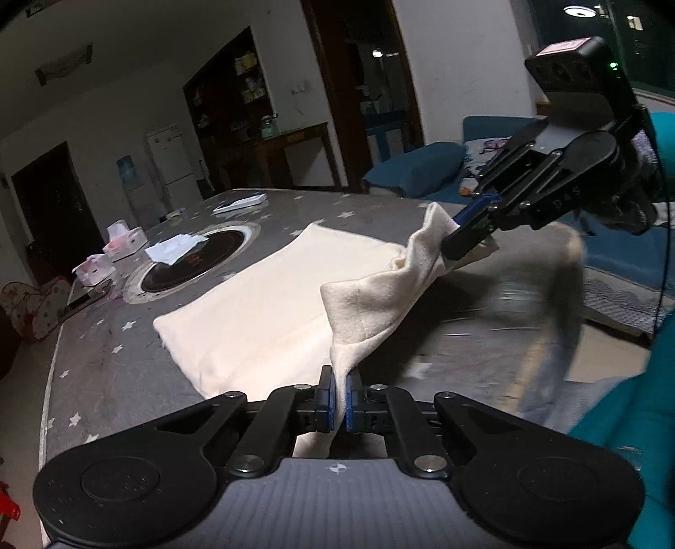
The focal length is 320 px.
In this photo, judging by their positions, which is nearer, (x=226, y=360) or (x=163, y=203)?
(x=226, y=360)

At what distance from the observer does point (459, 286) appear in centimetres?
29.7

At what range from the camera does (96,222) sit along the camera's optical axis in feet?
11.65

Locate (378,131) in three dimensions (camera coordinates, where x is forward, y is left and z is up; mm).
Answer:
(2954, -407, 1733)

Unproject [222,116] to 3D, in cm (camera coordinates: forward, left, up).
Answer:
(358.8, 160.7, 249.0)

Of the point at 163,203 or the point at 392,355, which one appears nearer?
the point at 392,355

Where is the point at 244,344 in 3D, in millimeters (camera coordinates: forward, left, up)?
(288, 90, -45)

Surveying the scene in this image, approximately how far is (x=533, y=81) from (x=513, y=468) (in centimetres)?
205.7

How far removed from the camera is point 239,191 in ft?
3.43

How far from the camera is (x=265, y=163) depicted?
218.7 cm

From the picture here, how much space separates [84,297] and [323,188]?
2.70 metres

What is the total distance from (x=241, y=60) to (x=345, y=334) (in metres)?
3.88

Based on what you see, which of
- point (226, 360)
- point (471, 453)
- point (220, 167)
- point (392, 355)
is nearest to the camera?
point (471, 453)

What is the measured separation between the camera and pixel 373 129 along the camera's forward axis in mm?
2885

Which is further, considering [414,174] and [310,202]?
[414,174]

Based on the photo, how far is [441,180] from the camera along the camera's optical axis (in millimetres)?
1466

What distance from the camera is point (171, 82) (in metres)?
3.55

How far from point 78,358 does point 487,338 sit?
0.55 metres

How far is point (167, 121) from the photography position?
12.373ft

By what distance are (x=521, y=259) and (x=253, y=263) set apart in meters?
0.37

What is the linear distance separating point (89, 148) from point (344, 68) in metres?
3.83

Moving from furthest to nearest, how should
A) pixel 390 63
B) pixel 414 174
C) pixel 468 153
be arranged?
pixel 390 63
pixel 468 153
pixel 414 174

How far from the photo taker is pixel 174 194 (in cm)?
398.1
